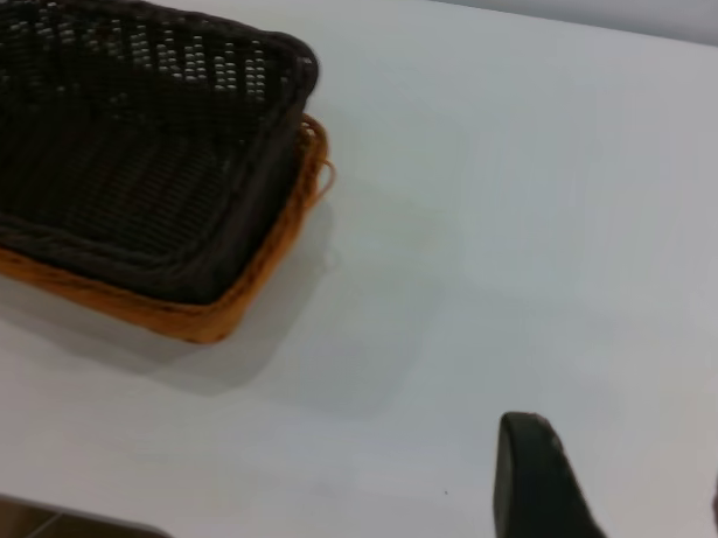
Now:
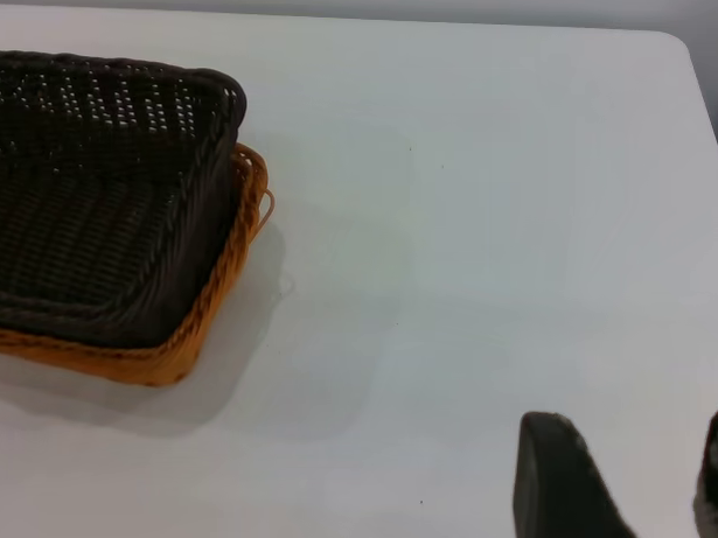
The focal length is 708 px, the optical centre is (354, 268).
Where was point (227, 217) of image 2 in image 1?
[285, 184]
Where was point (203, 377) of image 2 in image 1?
[243, 340]
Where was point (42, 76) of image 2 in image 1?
[115, 21]
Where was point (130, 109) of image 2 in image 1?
[200, 64]
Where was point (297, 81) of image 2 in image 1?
[362, 55]
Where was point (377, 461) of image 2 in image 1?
[407, 444]
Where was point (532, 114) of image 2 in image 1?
[598, 117]
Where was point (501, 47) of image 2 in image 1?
[572, 44]
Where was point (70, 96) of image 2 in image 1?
[141, 44]
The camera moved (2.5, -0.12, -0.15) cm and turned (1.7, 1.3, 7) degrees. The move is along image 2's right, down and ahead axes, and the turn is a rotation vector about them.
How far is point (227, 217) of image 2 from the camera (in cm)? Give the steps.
In image 1: (285, 184)
Lens distortion: small
With the camera's turn undone = (285, 184) rotated by (-1.7, -1.3, -7) degrees = (261, 215)
Parallax in x = 261 - 227 = 34 px
Pixels from centre = 261 - 354 = -93 px
Depth = (focal length × move right - pixels from centre × move ahead) / parallax = (708 × 2.5 - (-93) × (-0.15)) / 34 = (1770 - 13.95) / 34 = 1756.05 / 34 = 51.6 cm
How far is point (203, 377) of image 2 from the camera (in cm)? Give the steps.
In image 1: (243, 340)
Lens distortion: small
With the camera's turn undone = (243, 340) rotated by (-1.7, -1.3, -7) degrees = (237, 376)
Parallax in x = 237 - 203 = 34 px
Pixels from centre = 237 - 354 = -117 px
Depth = (focal length × move right - pixels from centre × move ahead) / parallax = (708 × 2.5 - (-117) × (-0.15)) / 34 = (1770 - 17.55) / 34 = 1752.45 / 34 = 51.5 cm
